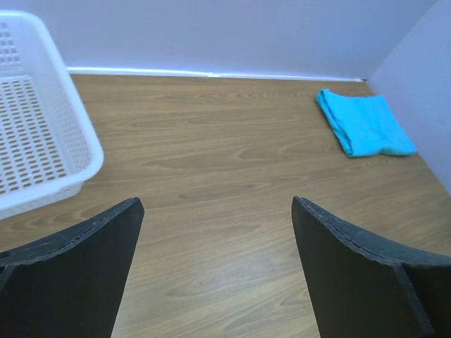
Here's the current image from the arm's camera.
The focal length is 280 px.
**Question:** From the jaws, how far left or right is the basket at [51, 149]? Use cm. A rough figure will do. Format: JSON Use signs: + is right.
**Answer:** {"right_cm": -28}

